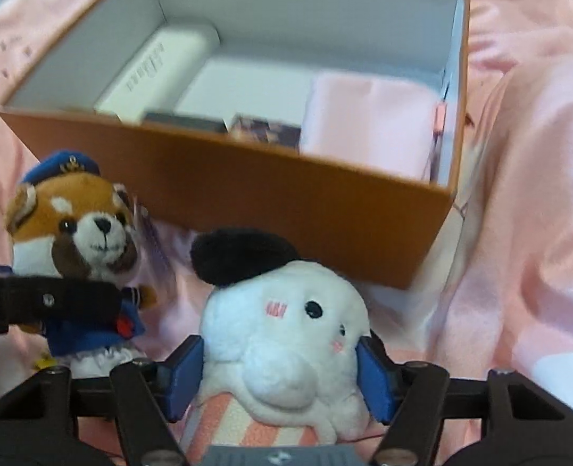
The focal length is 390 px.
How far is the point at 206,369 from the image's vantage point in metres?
0.12

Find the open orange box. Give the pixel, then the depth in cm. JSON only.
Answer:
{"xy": [234, 174], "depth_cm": 20.0}

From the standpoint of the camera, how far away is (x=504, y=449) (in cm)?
5.2

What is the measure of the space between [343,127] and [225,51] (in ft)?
0.69

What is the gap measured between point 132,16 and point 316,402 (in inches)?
15.08

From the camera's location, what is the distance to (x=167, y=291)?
25.1cm

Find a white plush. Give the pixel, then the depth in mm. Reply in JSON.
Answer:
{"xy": [285, 344], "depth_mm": 121}

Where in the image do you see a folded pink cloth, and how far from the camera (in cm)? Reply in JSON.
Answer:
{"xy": [367, 121], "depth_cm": 24.9}

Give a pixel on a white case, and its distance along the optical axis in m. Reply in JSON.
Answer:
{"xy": [157, 67], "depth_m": 0.346}

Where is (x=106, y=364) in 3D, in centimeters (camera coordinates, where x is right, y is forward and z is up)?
(-8.1, 15.8, -5.8)

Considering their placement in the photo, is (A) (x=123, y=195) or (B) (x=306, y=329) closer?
(B) (x=306, y=329)

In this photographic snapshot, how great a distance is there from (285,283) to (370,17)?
279 mm

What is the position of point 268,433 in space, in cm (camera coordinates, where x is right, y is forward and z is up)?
(-0.5, 10.6, -5.9)

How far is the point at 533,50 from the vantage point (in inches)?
12.66

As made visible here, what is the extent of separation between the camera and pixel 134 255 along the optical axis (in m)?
0.18

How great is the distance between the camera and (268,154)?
0.17 metres

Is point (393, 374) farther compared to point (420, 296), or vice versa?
point (420, 296)

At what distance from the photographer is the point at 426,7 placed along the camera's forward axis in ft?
0.91

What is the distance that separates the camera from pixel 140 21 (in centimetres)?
34.6

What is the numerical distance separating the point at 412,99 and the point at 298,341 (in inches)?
7.80

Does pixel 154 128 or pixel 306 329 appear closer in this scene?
pixel 306 329
